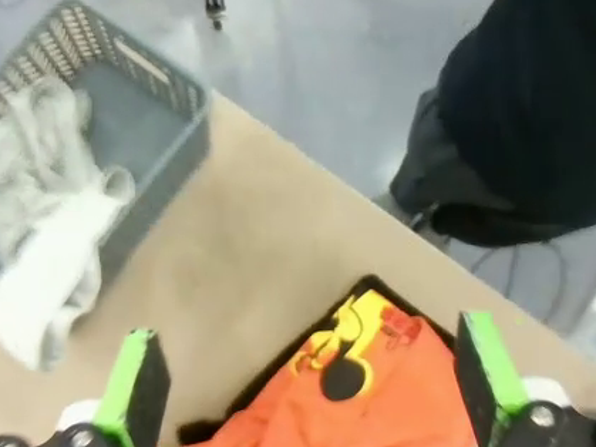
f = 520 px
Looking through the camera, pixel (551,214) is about 66 centimetres away.
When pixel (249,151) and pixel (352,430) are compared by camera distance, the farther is pixel (249,151).
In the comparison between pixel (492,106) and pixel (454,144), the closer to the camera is pixel (492,106).
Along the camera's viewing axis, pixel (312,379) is 49 centimetres out.
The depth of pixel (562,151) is 53 centimetres.
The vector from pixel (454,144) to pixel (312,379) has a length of 42 centimetres.
